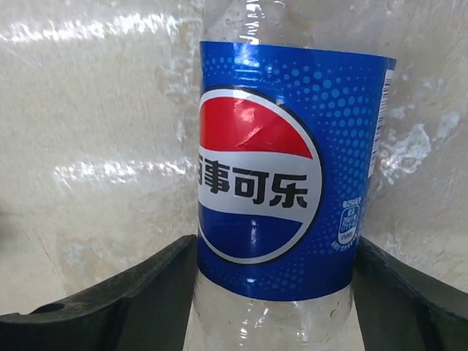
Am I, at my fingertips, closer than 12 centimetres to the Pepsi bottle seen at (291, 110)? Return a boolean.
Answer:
True
